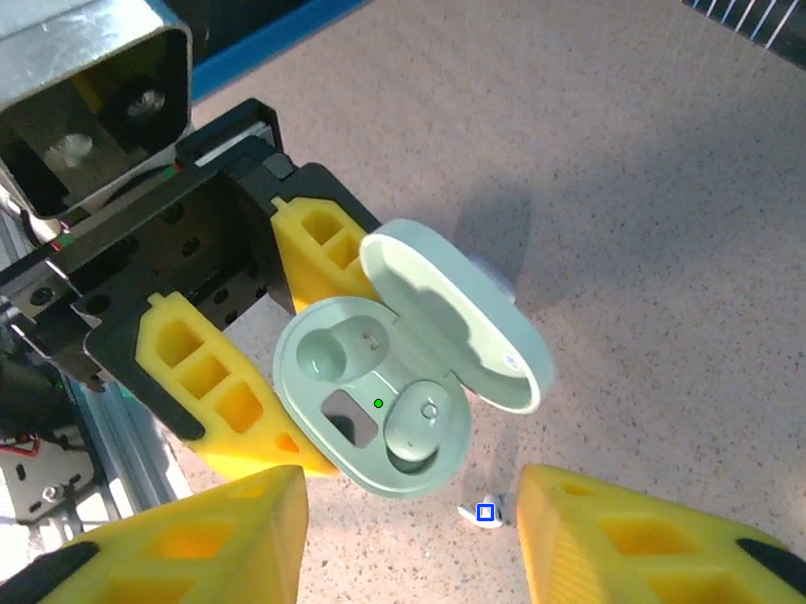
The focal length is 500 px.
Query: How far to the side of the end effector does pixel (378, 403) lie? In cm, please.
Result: left 0.8
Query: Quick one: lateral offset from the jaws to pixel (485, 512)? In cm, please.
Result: right 5.5
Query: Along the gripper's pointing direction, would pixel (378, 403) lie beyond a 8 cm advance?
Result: No
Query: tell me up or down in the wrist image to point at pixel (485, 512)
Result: down
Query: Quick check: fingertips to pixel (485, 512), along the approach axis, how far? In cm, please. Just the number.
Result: 18.0
